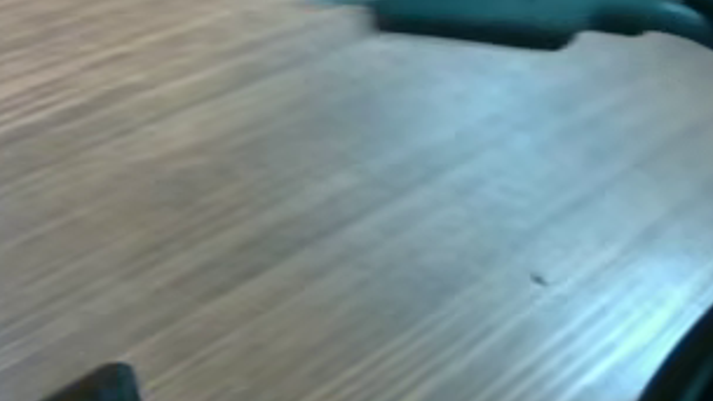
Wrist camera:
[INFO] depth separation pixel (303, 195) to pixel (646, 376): 2.7 inches.
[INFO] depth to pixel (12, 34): 10.0 inches.
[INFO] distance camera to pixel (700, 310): 14.9 inches.
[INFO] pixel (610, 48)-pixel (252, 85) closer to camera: Pixel (252, 85).
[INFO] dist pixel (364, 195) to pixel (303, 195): 1.0 inches.
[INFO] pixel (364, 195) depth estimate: 11.9 inches.
